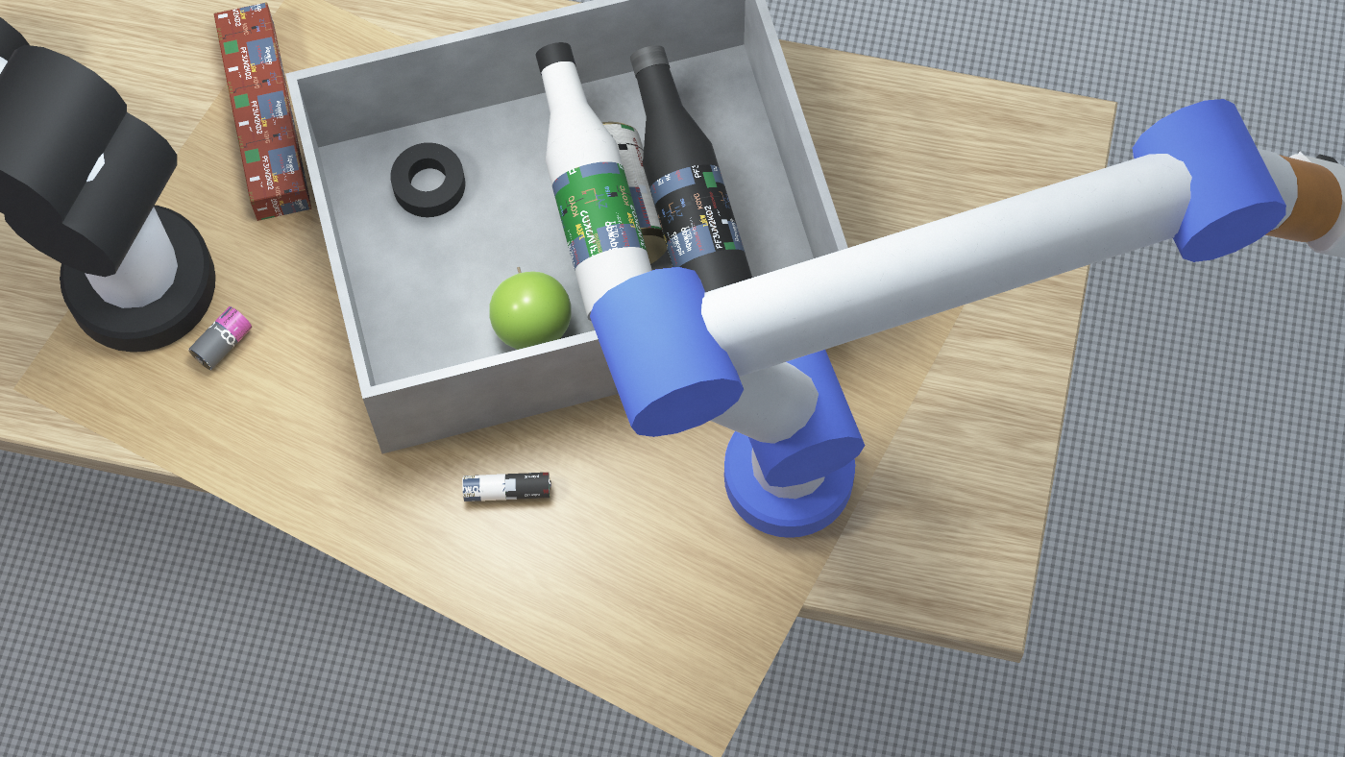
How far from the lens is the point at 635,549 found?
1.90 metres

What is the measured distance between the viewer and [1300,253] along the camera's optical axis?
2783mm

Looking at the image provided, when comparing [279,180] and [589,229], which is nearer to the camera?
[589,229]

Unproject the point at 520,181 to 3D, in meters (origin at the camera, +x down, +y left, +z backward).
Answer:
(-0.170, 0.131, -2.032)

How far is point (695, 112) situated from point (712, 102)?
0.72 inches

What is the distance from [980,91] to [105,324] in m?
0.78

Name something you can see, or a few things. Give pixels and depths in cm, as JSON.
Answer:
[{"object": "battery", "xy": [220, 338], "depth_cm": 195.4}]

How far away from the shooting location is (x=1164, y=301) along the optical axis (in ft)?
9.06

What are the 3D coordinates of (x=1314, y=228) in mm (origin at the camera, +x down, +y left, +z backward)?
(-112, -479, -1757)

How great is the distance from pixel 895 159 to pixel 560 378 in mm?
369

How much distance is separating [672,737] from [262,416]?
0.79 meters

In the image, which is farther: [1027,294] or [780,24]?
[780,24]

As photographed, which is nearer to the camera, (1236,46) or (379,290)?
(379,290)

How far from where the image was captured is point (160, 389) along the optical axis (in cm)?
196.4

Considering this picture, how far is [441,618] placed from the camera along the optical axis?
8.602 feet

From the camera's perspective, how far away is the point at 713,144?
6.705ft

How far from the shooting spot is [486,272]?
2.00 meters

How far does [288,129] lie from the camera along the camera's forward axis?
201.6cm
